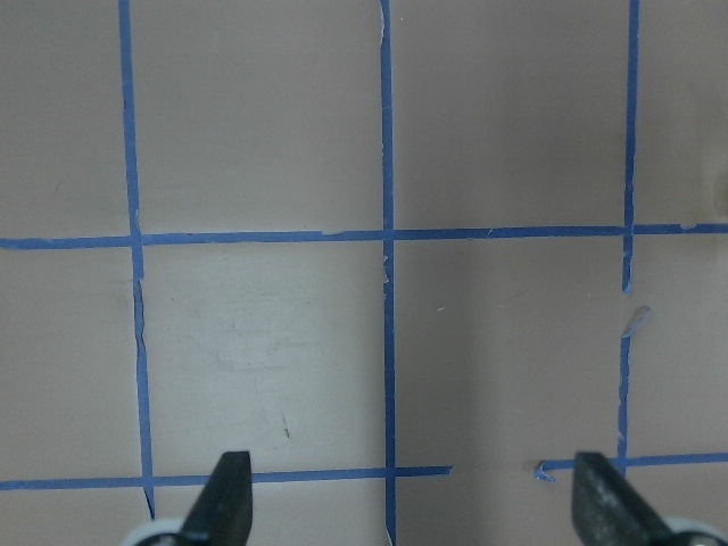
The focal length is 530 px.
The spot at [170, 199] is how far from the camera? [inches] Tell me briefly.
Along the camera's viewing axis, the spot at [170, 199] is 19.7 in out.
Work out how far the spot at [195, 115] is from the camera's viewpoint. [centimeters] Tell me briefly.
Measured from the camera, the spot at [195, 115] is 49.5 cm away.
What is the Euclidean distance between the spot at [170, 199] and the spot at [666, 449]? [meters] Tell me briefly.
The 3D distance between the spot at [170, 199] and the spot at [666, 449] comes to 0.560 m.
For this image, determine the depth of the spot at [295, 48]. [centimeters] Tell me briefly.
Along the camera's viewing axis, the spot at [295, 48] is 49.5 cm out.
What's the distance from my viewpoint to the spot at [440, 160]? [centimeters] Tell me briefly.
From where the picture was taken, the spot at [440, 160] is about 51.1 cm away.
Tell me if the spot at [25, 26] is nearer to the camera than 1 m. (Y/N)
Y
